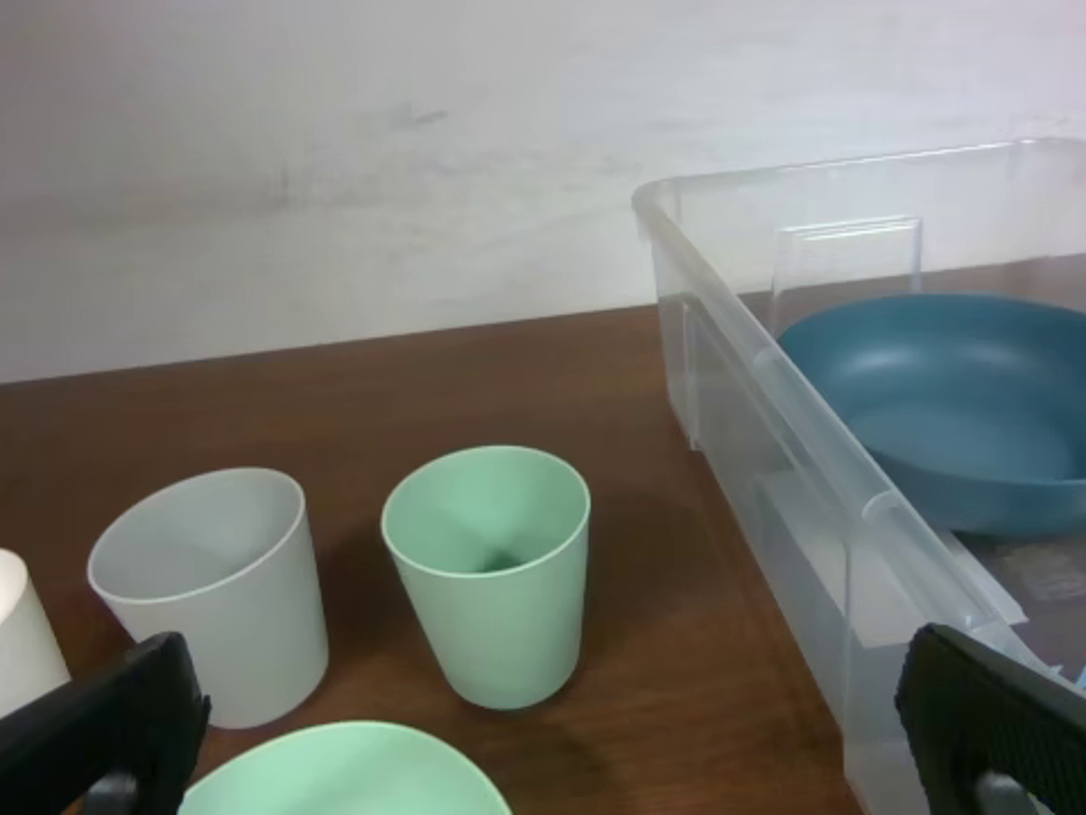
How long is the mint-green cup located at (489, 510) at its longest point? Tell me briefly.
Best guess, 10.1 cm.

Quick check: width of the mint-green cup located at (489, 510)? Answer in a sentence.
I'd put it at 6.5 cm.

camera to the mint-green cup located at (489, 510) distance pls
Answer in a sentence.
I'd estimate 31.5 cm.

